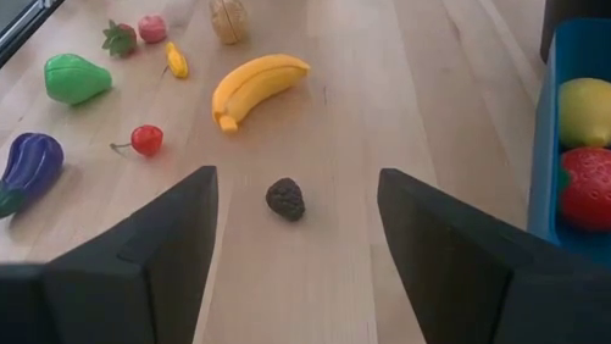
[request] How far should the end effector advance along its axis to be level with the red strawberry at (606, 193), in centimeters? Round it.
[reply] 8
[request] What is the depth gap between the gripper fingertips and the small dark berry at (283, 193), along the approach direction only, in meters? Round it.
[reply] 0.13
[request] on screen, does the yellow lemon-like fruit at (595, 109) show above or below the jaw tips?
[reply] above
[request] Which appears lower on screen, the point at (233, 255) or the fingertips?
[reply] the point at (233, 255)
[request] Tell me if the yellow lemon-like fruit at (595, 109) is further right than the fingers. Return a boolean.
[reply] true
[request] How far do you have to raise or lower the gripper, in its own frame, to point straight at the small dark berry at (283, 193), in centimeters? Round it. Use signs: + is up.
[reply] -7
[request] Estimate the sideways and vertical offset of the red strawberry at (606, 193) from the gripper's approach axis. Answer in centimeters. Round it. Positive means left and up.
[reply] -17, -4
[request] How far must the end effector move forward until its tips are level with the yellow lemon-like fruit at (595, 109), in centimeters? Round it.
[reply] 13
